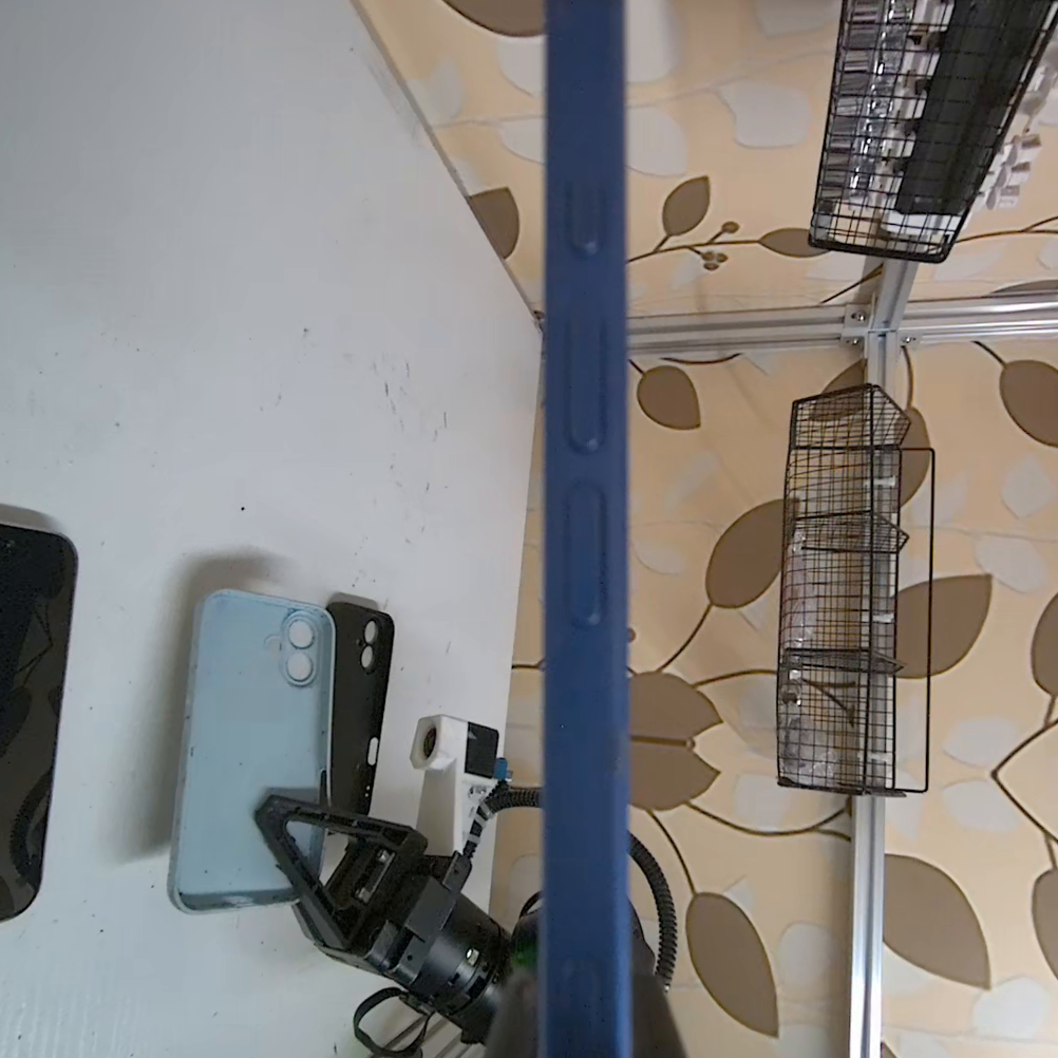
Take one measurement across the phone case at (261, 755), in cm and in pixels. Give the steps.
True size ≈ 8.5 cm
Opposite edges: (184, 748), (328, 762)
Size in the image = √((328 - 184)² + (762 - 748)²) = 145 px
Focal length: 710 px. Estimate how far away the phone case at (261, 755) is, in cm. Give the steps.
Distance from the camera = focal length · true size / size in the image = 710 · 8.5 / 145 = 41.6 cm
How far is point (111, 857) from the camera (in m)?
0.33
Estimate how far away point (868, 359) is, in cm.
81.8
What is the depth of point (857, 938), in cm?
72.7
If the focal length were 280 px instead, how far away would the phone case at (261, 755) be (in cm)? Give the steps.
Distance from the camera = focal length · true size / size in the image = 280 · 8.5 / 145 = 16.4 cm
